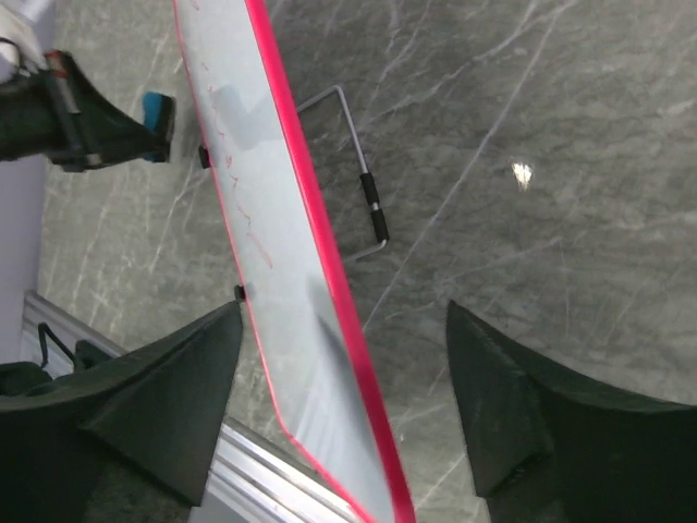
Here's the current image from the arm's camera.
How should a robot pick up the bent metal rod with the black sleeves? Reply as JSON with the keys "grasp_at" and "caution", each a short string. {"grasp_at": "the black sleeves on the straight part", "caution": "check whether it is attached to the board before lifting"}
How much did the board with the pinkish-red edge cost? Can't tell from the photo.
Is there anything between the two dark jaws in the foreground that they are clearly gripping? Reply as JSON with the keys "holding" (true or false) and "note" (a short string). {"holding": false, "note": "The jaws are wide open and nothing is clearly gripped."}
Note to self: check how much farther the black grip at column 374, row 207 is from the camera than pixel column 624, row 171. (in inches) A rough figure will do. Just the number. 4
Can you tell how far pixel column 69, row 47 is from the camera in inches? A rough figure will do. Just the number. 25
